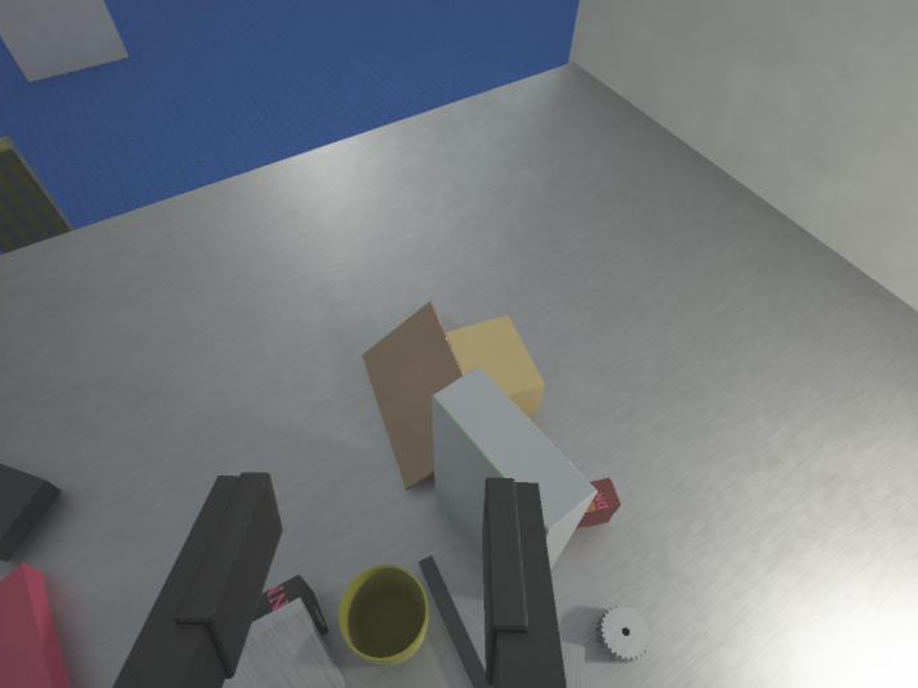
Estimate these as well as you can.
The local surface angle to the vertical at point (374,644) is 90 degrees.
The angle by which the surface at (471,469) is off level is 90 degrees.
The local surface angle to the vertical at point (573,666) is 90 degrees.
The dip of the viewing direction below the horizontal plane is 54 degrees.
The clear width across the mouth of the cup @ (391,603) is 52 mm.
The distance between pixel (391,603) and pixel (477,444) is 177 mm.
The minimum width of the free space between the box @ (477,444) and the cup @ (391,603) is 53 mm.
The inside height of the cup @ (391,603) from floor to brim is 57 mm.
